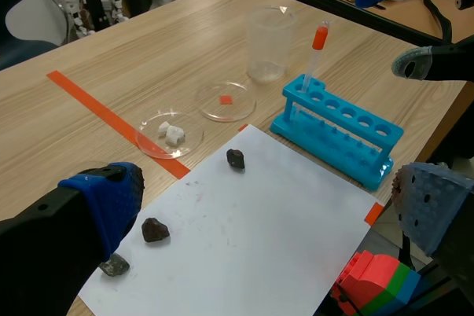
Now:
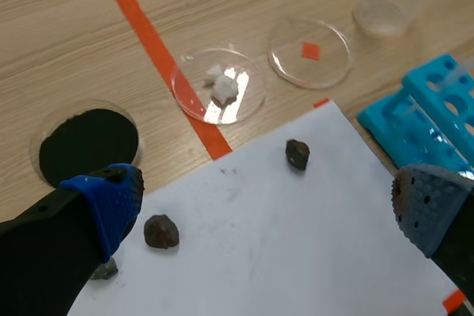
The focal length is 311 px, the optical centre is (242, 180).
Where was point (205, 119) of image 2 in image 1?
[166, 156]
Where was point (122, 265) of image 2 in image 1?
[131, 261]
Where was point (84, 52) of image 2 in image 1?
[66, 138]
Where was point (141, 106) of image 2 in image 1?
[117, 160]
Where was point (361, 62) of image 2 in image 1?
[262, 98]
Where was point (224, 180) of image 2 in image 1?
[190, 189]
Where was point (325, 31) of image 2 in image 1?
[232, 86]
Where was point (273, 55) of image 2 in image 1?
[202, 108]
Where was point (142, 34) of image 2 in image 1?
[106, 118]
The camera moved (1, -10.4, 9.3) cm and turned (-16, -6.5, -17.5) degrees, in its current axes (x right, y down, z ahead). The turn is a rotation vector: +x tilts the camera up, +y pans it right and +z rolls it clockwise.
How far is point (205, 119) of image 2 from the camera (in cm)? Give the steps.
Same point in image 1: (166, 156)
Lens distortion: small
Corrected for the turn = (166, 156) rotated by (16, 6.5, 17.5) degrees = (223, 49)
Parallax in y = 49 − 119 = -70 px
Pixels from centre = 49 − 180 = -131 px
Depth = (focal length × move down − pixels from centre × move ahead) ÷ parallax = (311 × (-10.4) − (-131) × 9.3) ÷ (-70) = (-3234.4 − (-1218.3)) ÷ (-70) = -2016.1 ÷ (-70) = 28.8 cm
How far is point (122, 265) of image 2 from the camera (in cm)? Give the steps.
Same point in image 1: (131, 261)
Lens distortion: small
Corrected for the turn = (131, 261) rotated by (16, 6.5, 17.5) degrees = (166, 143)
Parallax in y = 143 − 265 = -122 px
Pixels from centre = 143 − 180 = -37 px
Depth = (focal length × move down − pixels from centre × move ahead) ÷ parallax = (311 × (-10.4) − (-37) × 9.3) ÷ (-122) = (-3234.4 − (-344.1)) ÷ (-122) = -2890.3 ÷ (-122) = 23.7 cm
